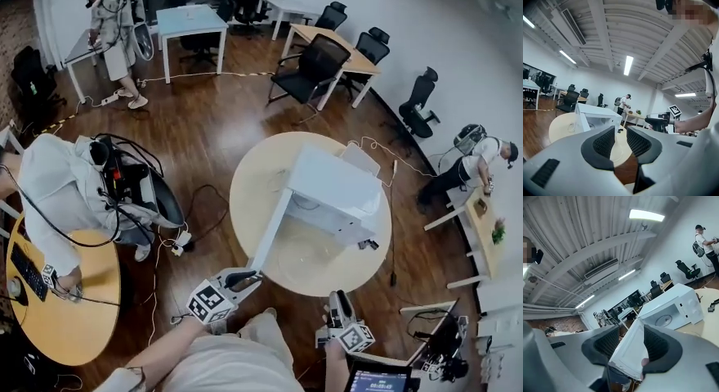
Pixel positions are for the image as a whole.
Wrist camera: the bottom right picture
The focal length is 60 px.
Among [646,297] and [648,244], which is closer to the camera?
[648,244]

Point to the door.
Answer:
(626, 356)

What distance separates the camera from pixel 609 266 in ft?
8.163

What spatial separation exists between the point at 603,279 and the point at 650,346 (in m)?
3.292

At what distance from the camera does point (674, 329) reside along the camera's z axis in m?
0.352

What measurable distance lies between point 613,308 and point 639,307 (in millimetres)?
1664

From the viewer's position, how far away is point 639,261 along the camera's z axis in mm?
3841

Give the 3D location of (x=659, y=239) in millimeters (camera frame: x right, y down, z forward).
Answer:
(1570, -2414, 1976)

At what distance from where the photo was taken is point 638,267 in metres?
4.102

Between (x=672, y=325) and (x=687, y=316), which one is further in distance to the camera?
(x=672, y=325)

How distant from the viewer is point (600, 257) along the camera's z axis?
7.213ft

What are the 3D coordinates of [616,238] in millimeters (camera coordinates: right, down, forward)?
(-183, -1701, 1637)

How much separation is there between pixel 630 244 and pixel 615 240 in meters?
1.004

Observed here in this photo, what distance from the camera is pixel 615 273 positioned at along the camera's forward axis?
3370 millimetres

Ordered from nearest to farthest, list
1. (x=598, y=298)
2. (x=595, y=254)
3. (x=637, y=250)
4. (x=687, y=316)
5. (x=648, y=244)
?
(x=687, y=316) → (x=595, y=254) → (x=648, y=244) → (x=637, y=250) → (x=598, y=298)

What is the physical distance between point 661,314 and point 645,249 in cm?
366.3

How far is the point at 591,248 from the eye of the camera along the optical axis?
4.990ft

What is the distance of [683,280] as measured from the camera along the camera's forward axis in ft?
6.869
